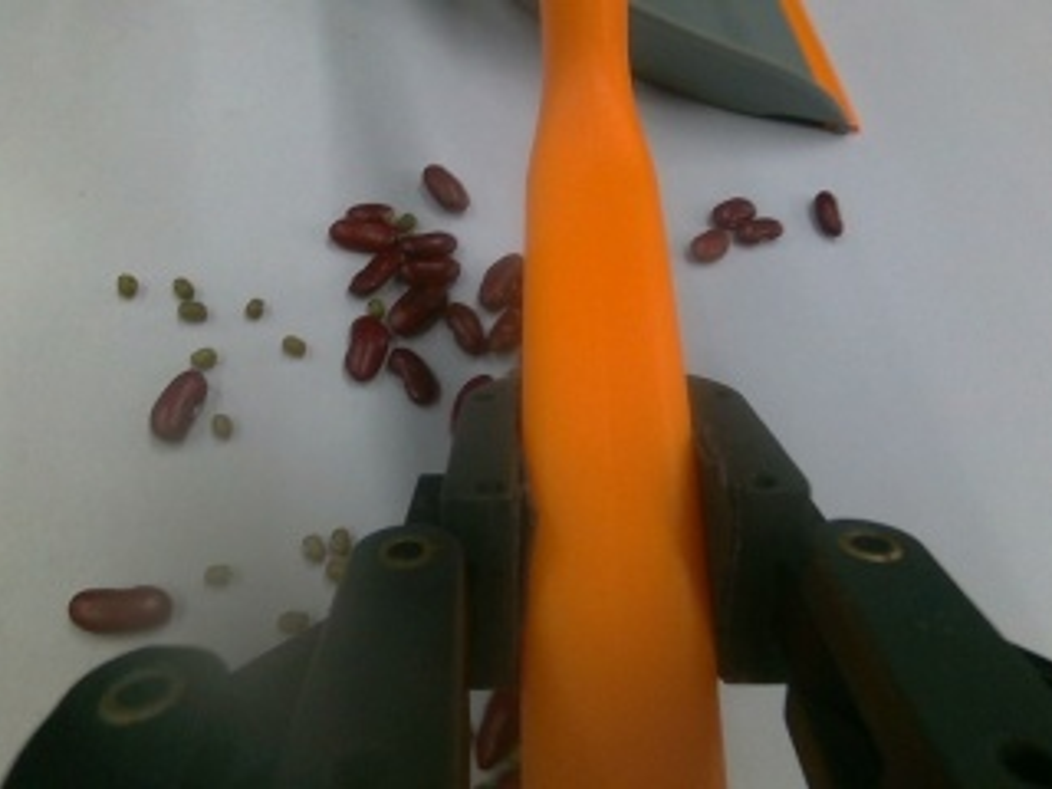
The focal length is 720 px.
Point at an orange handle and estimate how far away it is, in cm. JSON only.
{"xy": [619, 705], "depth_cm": 7.2}
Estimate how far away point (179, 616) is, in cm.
12.9
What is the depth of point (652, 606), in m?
0.076
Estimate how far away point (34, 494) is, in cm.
13.4
